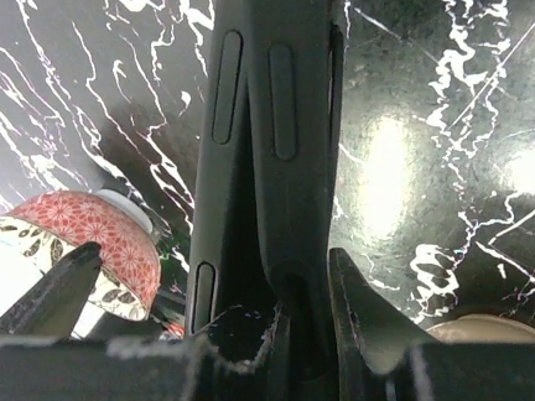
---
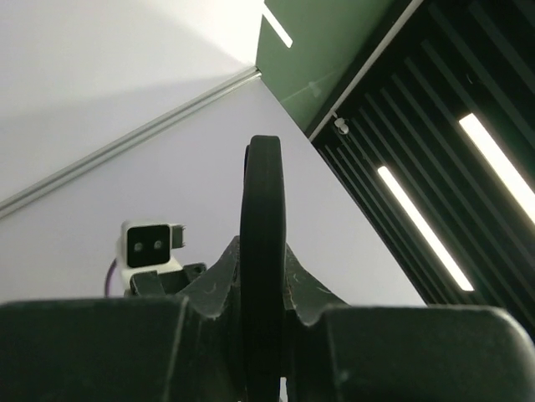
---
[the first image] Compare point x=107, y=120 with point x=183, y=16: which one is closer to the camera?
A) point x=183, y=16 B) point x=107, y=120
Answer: A) point x=183, y=16
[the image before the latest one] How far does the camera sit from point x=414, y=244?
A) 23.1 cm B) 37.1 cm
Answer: A) 23.1 cm
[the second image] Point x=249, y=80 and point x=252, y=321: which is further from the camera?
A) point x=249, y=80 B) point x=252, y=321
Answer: A) point x=249, y=80
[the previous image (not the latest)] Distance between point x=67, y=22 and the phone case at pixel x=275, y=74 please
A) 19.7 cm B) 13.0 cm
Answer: A) 19.7 cm
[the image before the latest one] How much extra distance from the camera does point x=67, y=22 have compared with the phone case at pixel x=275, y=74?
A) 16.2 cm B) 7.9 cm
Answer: A) 16.2 cm
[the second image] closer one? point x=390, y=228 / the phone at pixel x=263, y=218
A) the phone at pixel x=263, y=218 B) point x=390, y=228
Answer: A) the phone at pixel x=263, y=218
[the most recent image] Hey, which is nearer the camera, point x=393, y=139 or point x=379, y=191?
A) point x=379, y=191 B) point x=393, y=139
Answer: B) point x=393, y=139
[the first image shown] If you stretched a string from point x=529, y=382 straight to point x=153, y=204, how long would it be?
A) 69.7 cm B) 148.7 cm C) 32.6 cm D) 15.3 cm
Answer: C) 32.6 cm
